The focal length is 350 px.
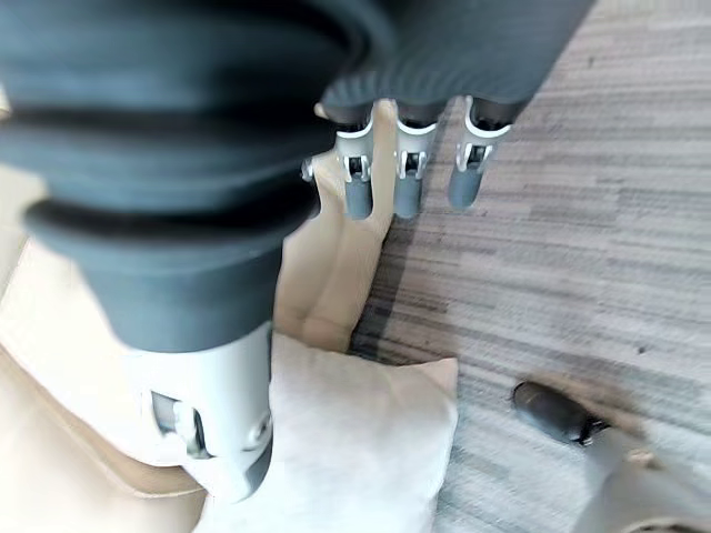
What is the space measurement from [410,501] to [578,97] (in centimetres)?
72.7

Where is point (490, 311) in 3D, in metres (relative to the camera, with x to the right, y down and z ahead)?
(0.261, 0.047, 0.611)

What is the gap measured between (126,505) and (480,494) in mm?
485

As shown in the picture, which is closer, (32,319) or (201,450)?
(201,450)

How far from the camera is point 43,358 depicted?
475 mm

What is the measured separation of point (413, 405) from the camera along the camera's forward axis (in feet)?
1.571

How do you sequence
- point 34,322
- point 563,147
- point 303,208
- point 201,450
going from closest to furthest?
point 303,208 → point 201,450 → point 34,322 → point 563,147

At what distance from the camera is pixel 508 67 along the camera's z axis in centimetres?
7.2

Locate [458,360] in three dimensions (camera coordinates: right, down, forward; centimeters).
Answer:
(20.6, 13.2, 61.4)

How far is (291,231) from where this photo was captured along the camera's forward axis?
0.241 ft

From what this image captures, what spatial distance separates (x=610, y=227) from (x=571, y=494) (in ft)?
1.346

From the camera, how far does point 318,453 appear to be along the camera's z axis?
0.357m

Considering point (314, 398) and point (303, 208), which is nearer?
point (303, 208)

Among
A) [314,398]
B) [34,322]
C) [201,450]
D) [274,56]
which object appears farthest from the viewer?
[34,322]

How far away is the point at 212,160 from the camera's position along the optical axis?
51 millimetres

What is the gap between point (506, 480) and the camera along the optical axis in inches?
21.13

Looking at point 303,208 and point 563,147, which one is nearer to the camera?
point 303,208

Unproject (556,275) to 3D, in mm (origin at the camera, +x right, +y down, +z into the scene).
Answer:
(356, -15, 580)

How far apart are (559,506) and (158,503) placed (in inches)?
20.82

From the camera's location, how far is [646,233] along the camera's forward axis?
0.539 metres

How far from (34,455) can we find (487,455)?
0.624m

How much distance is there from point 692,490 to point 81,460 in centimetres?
60.9

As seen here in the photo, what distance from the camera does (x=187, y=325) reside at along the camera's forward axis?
75mm
